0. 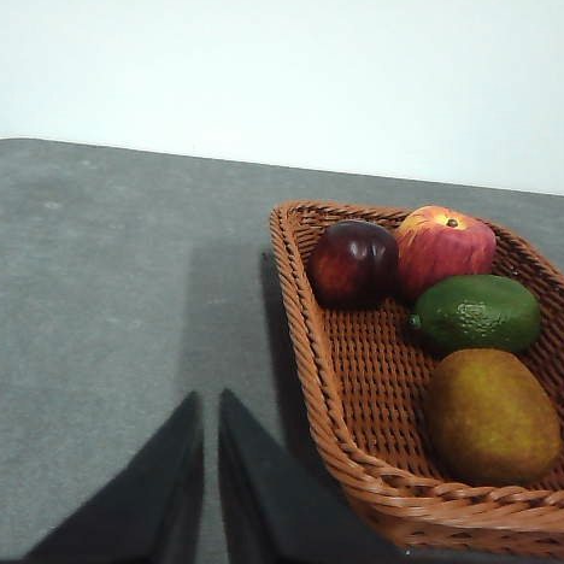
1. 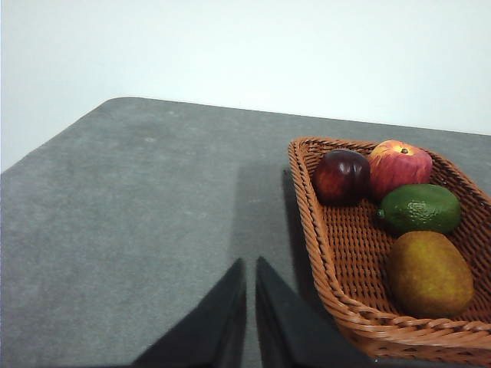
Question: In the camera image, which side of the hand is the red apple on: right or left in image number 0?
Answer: right

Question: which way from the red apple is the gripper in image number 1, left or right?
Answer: left

